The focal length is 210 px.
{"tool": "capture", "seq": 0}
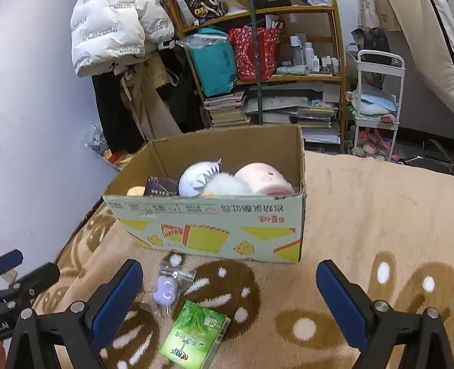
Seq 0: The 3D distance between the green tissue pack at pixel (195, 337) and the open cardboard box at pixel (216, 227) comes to 12 centimetres.
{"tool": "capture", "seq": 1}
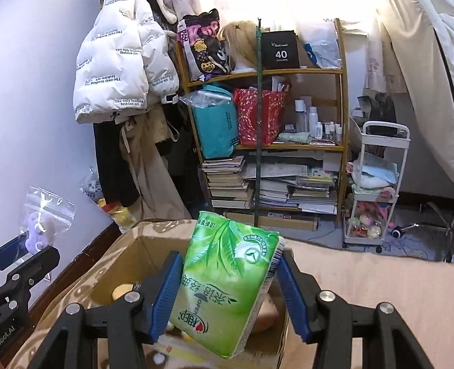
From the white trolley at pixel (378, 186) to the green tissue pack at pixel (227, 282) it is 80 centimetres.
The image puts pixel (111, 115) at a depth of 72 centimetres.
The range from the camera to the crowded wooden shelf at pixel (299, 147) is 85 centimetres.
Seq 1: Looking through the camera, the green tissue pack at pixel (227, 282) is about 10 centimetres away.
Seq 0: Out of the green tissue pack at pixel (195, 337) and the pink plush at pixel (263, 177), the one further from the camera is the pink plush.
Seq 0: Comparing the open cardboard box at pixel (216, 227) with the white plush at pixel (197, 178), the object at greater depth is the white plush.
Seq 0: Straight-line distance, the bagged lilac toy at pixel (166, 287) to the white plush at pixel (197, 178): 14 centimetres.
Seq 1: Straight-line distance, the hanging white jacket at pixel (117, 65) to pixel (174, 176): 66 centimetres.
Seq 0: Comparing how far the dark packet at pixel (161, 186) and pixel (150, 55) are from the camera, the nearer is the dark packet at pixel (161, 186).
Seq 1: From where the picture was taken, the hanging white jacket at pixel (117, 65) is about 59 centimetres away.
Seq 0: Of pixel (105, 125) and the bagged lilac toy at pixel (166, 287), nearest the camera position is the bagged lilac toy at pixel (166, 287).
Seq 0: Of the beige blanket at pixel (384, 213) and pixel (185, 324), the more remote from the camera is the beige blanket at pixel (384, 213).
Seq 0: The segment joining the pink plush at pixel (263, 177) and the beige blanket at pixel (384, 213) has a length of 20 centimetres.
